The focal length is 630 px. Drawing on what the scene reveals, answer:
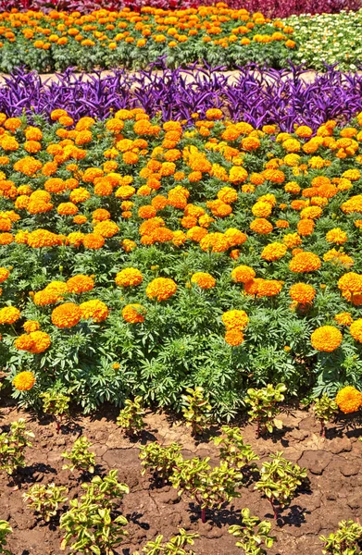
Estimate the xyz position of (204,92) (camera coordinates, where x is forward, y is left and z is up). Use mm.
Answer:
(7395, -270, 2167)

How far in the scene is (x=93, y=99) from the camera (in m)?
7.19

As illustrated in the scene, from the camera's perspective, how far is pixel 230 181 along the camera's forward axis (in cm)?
536

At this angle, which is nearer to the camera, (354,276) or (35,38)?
(354,276)

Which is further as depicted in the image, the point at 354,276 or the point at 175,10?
the point at 175,10

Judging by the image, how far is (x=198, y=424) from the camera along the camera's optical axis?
379 cm

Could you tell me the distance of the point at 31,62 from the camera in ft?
31.9

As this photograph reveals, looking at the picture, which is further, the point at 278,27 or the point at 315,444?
the point at 278,27

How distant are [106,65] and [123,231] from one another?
605 centimetres

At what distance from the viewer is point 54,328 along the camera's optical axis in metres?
4.01

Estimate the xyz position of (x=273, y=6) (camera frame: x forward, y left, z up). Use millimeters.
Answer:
(15000, -2192, 6412)

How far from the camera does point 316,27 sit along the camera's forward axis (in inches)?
481

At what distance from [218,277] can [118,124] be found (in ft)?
7.28

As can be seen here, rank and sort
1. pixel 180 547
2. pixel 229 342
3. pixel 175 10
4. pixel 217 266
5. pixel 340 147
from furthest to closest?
pixel 175 10 > pixel 340 147 > pixel 217 266 > pixel 229 342 > pixel 180 547

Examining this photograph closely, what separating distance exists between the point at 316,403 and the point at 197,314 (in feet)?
2.97

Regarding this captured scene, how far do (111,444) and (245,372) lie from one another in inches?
36.8

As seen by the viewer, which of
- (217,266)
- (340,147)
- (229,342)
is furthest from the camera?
(340,147)

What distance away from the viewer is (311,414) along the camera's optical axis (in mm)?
3949

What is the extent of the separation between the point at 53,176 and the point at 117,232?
4.35 ft

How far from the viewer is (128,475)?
3576 millimetres

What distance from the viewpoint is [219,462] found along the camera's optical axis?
3.62 metres

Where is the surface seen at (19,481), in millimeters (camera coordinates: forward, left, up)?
(3578, 910, -1153)

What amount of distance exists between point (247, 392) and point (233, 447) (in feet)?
1.29
